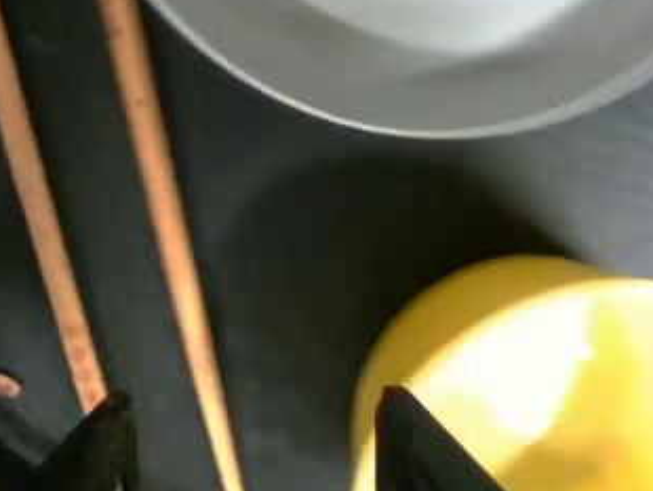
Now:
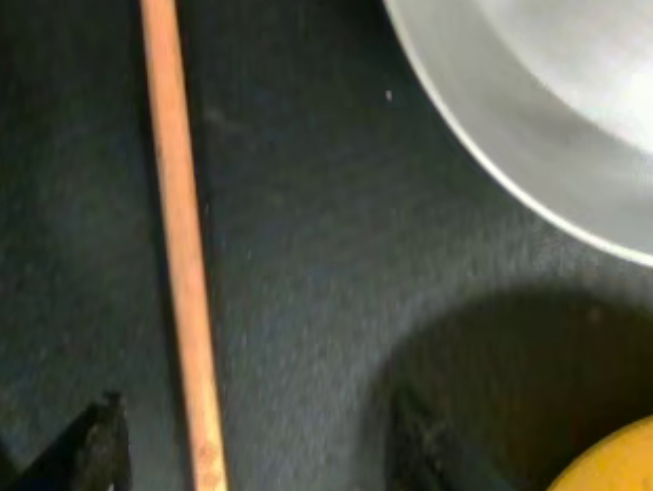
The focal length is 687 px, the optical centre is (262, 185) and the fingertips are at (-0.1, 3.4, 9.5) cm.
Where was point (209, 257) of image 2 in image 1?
[47, 157]
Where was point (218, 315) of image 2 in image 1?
[62, 205]
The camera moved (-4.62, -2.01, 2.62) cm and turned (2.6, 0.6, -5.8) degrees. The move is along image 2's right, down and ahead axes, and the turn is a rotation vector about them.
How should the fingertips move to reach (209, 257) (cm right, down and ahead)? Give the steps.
Same point in image 1: (47, 157)
Lens distortion: small
Without the rotation = (47, 157) rotated by (-2.6, -0.6, 5.8) degrees = (42, 166)
Shift in x = 42 - 209 = -167 px
Pixels from centre = 42 - 262 = -220 px
Depth = (focal length * move right - pixels from centre * move ahead) / shift = (687 * (-4.62) - (-220) * 2.62) / (-167) = (-3173.94 - (-576.4)) / (-167) = -2597.54 / (-167) = 15.6 cm
Right of the camera = (x - centre x) * depth / focal length = (209 - 262) * 15.6 / 687 = -1.2 cm
Down from the camera = (y - centre y) * depth / focal length = (257 - 185) * 15.6 / 687 = 1.6 cm
Offset = (right, down, depth) - fingertips = (-1.2, 1.6, 15.6) - (-0.1, 3.4, 9.5) = (-1.1, -1.8, 6.1) cm
Between the fingers? no
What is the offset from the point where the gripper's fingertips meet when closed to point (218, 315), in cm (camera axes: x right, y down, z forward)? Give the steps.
Same point in image 1: (62, 205)
Lens distortion: small
Without the rotation = (62, 205) rotated by (-2.6, -0.6, 5.8) degrees = (51, 216)
Shift in x = 51 - 218 = -167 px
Pixels from centre = 51 - 262 = -211 px
Depth = (focal length * move right - pixels from centre * move ahead) / shift = (687 * (-4.62) - (-211) * 2.62) / (-167) = (-3173.94 - (-552.82)) / (-167) = -2621.12 / (-167) = 15.7 cm
Right of the camera = (x - centre x) * depth / focal length = (218 - 262) * 15.7 / 687 = -1.0 cm
Down from the camera = (y - centre y) * depth / focal length = (315 - 185) * 15.7 / 687 = 3.0 cm
Offset = (right, down, depth) - fingertips = (-1.0, 3.0, 15.7) - (-0.1, 3.4, 9.5) = (-0.9, -0.4, 6.2) cm
Between the fingers? no
